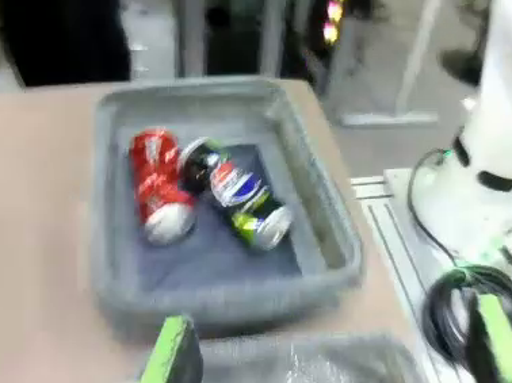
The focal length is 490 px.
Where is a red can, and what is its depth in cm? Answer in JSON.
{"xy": [165, 206], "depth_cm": 46.3}
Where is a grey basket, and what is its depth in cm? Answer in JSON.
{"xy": [252, 291], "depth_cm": 37.8}
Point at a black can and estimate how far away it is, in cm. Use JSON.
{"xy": [259, 217], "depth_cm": 48.2}
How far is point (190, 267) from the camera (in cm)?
47.5
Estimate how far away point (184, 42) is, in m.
1.571
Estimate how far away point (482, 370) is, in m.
0.109
